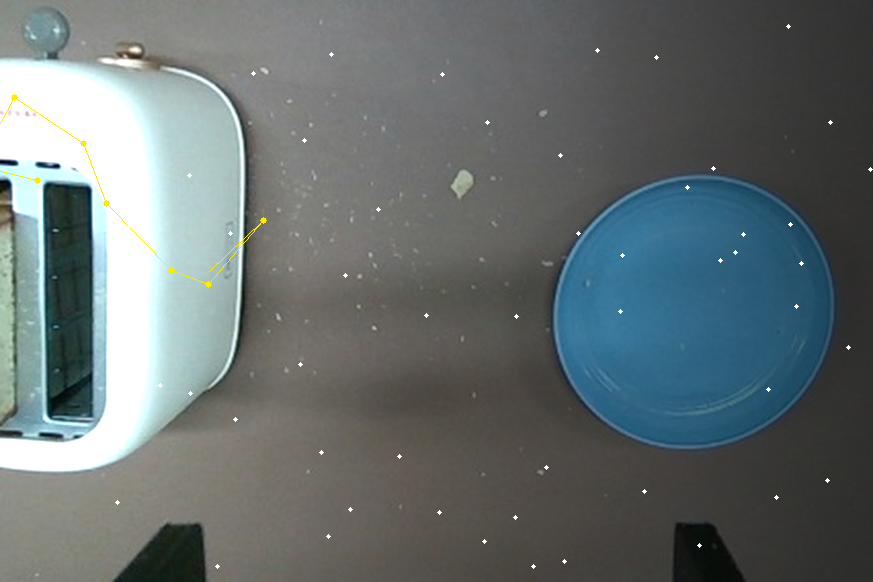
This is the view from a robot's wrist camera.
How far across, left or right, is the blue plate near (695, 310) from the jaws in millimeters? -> 157 to the right
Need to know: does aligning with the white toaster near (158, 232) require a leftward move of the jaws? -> yes
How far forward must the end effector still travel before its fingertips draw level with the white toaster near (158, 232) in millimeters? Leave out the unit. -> 261
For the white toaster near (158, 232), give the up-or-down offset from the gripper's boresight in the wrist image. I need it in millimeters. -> 44 up
